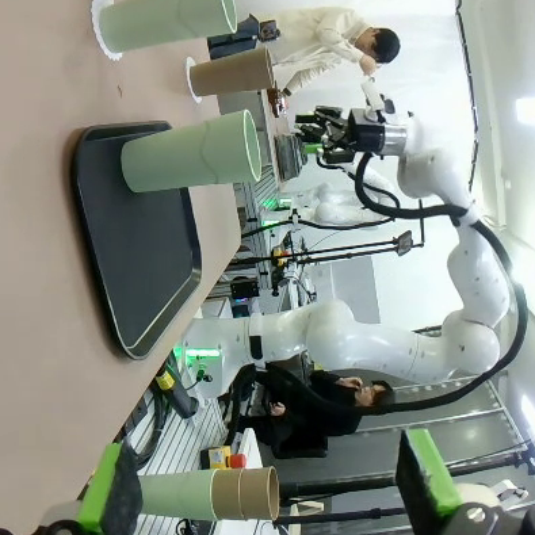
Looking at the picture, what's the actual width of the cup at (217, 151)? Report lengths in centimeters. 6.9 cm.
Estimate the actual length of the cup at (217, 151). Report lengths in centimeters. 16.9 cm.
